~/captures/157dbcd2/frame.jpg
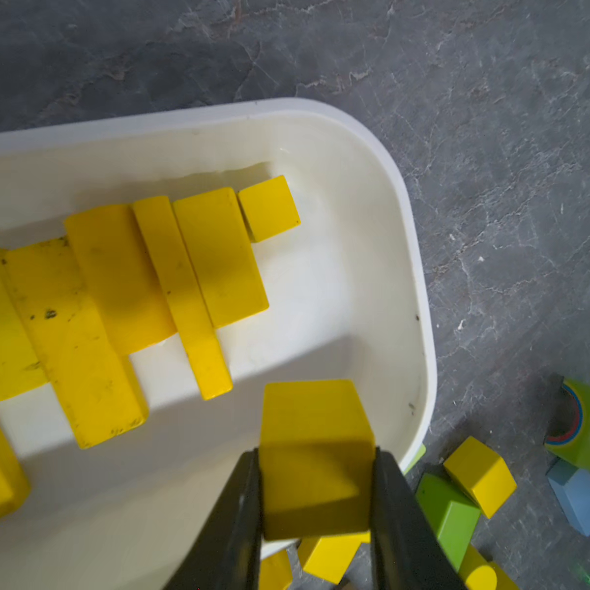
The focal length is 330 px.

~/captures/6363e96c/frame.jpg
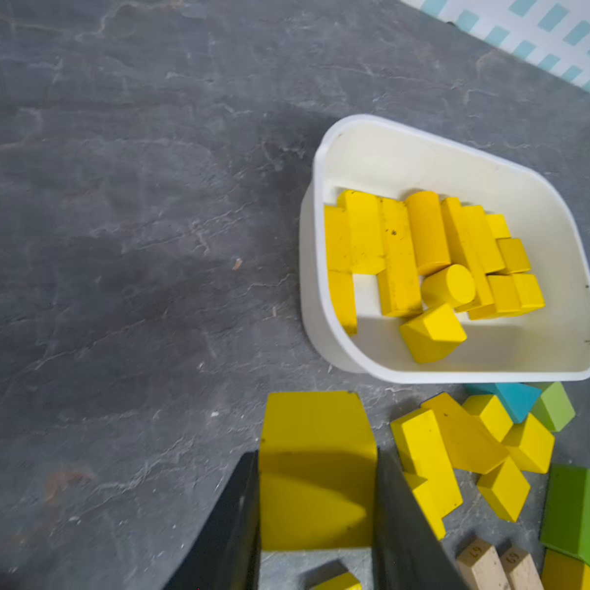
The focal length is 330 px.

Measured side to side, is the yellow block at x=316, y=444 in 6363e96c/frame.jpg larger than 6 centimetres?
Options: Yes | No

No

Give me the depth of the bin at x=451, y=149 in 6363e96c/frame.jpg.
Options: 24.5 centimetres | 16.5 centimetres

24.5 centimetres

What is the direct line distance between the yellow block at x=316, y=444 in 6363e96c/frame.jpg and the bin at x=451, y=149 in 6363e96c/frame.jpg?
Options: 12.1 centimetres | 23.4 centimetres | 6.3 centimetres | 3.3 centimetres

23.4 centimetres

